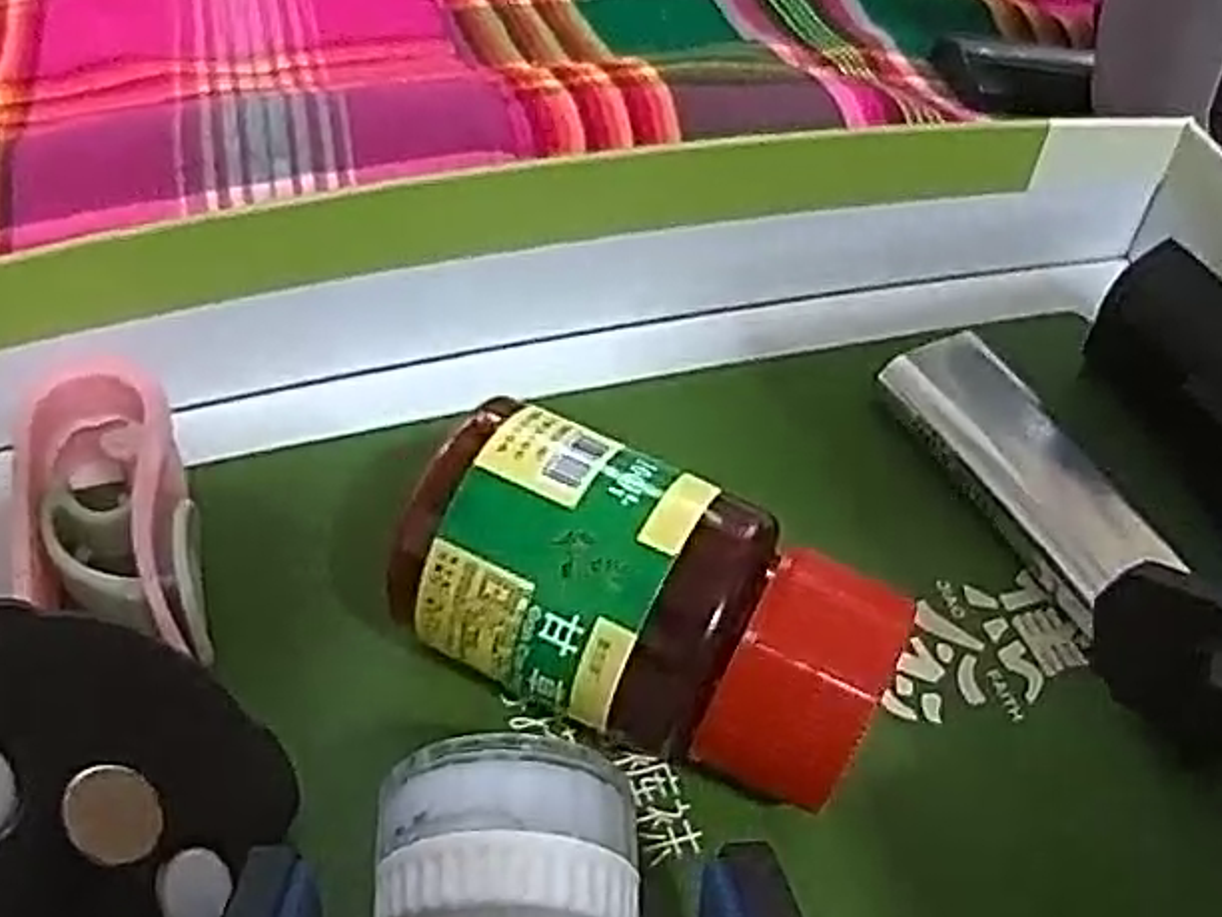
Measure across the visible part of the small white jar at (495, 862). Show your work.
Real span ≈ 2.6 cm
Edges: (374, 862), (639, 862)
Apparent span = 639 - 374 = 265 px
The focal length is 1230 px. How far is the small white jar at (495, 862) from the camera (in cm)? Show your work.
Depth = focal length · real span / apparent span = 1230 · 2.6 / 265 = 12.1 cm
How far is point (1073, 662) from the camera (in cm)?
16.1
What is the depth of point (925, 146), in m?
0.182
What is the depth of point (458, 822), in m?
0.115
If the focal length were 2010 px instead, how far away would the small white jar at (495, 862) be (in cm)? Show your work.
Depth = focal length · real span / apparent span = 2010 · 2.6 / 265 = 19.7 cm
